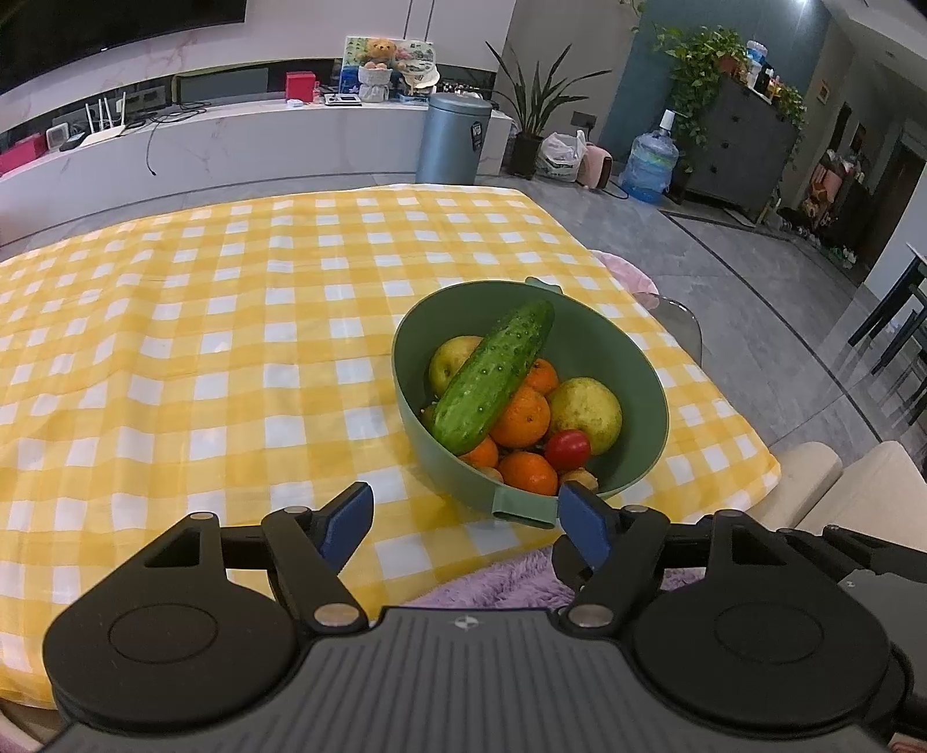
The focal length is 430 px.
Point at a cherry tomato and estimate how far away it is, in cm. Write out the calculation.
Position in the image: (568, 450)
Edge pixels: (552, 465), (584, 433)
Size in pixels = sqrt((584 - 552)**2 + (465 - 433)**2) = 45 px
Physical size ~ 3.0 cm
Distance = focal length * physical size / size in pixels = 430 * 3.0 / 45 = 28.7 cm
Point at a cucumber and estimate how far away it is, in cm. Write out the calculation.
Position in the image: (484, 385)
Edge pixels: (470, 357), (517, 388)
Size in pixels = sqrt((517 - 470)**2 + (388 - 357)**2) = 56 px
Physical size ~ 3.4 cm
Distance = focal length * physical size / size in pixels = 430 * 3.4 / 56 = 26.1 cm
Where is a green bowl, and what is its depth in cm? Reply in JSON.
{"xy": [584, 343], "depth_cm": 34.8}
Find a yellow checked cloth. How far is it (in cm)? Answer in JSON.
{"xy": [194, 359], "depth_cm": 32.5}
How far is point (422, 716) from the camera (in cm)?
4.1
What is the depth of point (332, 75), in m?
1.458
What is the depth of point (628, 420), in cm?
31.3
